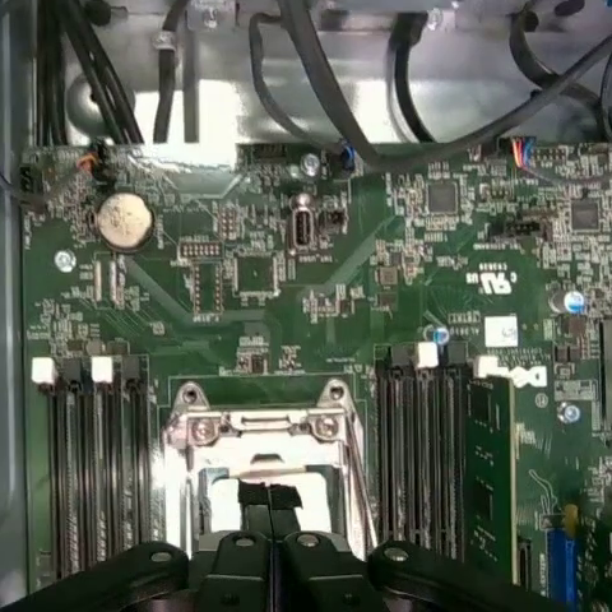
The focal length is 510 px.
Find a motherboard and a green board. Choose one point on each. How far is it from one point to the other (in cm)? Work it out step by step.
Motherboard: at (413, 349), depth: about 18.3 cm
Green board: at (473, 247), depth: about 19.9 cm
Difference across the image: about 4.9 cm
Depth difference = 19.9 - 18.3 = 1.6 cm
Distance = sqrt(difference across the image^2 + depth difference^2) = sqrt(4.9^2 + 1.6^2) = 5.2 cm
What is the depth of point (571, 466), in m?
0.199
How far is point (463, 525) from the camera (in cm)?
19.3
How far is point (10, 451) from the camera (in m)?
0.184
